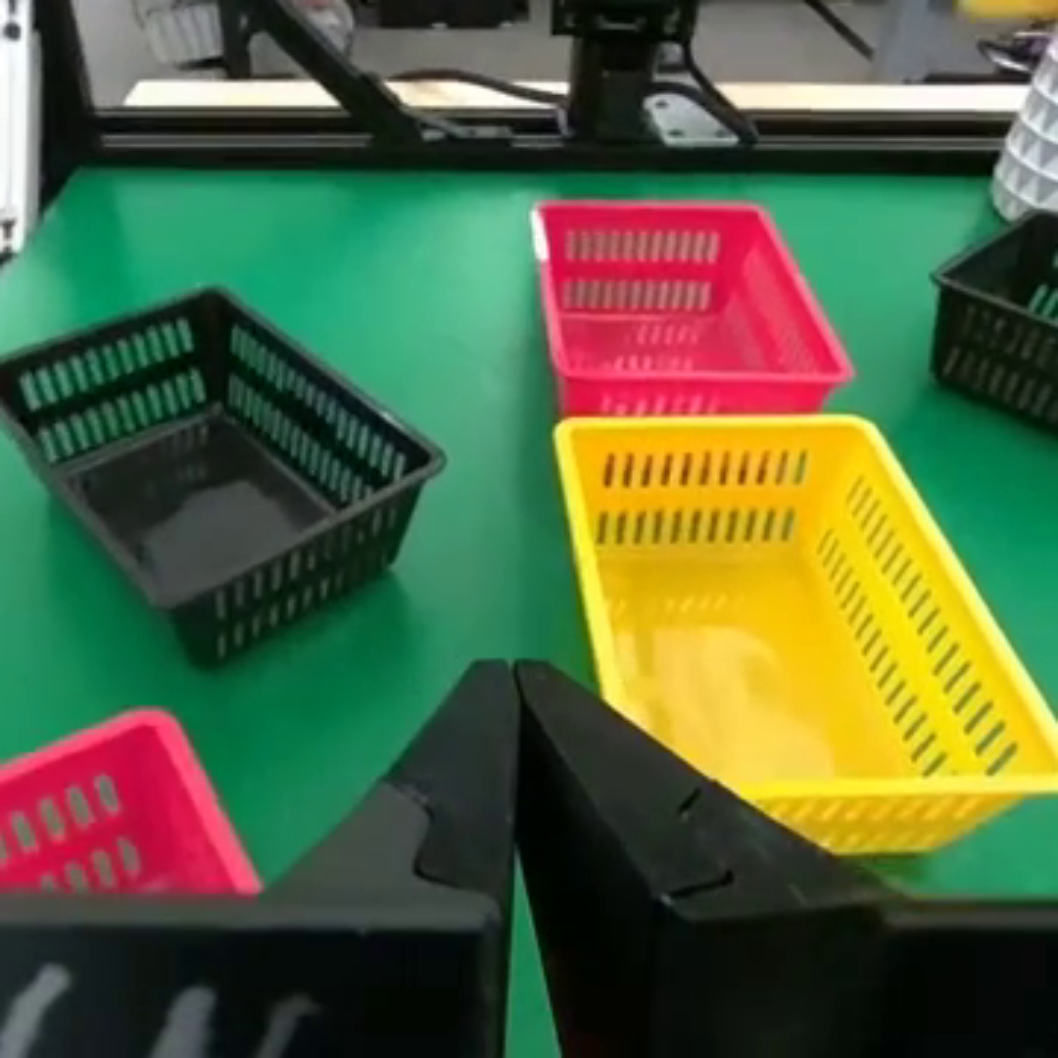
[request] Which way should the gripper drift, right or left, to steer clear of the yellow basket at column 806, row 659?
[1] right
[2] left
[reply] 2
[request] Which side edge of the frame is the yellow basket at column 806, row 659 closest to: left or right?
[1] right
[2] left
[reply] 1
